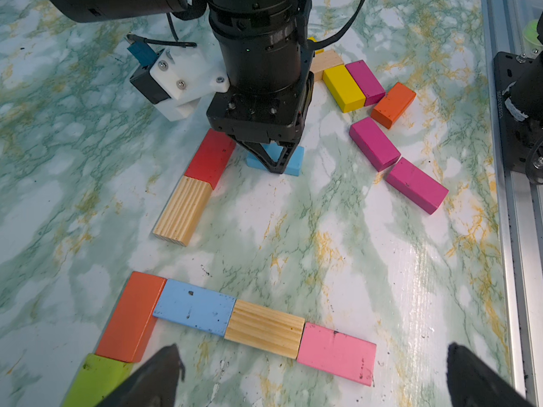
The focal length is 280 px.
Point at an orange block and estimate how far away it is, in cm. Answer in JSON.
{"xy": [125, 338], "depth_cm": 21.2}
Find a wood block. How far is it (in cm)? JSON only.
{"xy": [263, 328], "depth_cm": 22.4}
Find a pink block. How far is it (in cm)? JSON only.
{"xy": [337, 354], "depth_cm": 22.0}
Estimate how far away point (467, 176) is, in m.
0.324
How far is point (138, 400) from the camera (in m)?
0.075
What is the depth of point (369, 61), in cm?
39.7
